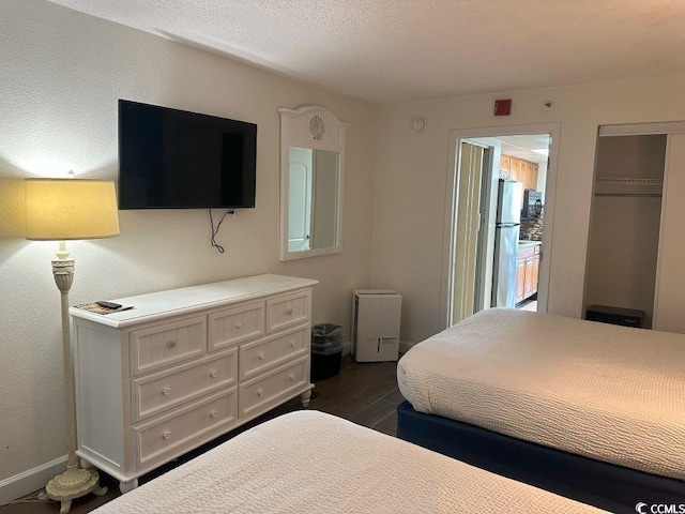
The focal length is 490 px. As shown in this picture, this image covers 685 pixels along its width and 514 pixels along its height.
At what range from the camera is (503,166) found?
664 cm

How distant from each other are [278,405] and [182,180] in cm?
152

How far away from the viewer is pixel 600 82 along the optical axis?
3.60 m

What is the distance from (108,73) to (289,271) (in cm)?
186

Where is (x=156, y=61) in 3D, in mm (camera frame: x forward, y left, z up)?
(2762, 1040, 1094)

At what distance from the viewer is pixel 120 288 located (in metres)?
2.68

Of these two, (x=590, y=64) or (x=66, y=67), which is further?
(x=590, y=64)

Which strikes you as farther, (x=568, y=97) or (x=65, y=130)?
(x=568, y=97)

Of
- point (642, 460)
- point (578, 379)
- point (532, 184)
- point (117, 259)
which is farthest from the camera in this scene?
point (532, 184)

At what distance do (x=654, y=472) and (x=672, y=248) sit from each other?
213 centimetres

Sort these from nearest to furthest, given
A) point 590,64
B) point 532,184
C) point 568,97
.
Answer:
point 590,64 → point 568,97 → point 532,184

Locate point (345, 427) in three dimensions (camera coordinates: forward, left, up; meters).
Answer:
(1.66, -0.01, -0.58)

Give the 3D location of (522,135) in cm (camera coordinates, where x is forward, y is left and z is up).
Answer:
(399, -146, 98)

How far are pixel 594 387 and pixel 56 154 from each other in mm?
2670

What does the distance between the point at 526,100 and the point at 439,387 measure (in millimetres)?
2661

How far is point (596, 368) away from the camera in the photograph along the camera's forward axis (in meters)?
2.31

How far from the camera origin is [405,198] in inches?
180

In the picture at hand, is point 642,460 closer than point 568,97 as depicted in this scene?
Yes

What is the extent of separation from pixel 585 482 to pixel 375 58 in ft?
8.38

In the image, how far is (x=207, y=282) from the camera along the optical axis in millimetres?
3176

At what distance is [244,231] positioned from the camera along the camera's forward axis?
3.43m

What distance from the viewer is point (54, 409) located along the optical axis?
249 centimetres

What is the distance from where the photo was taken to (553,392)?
205 cm
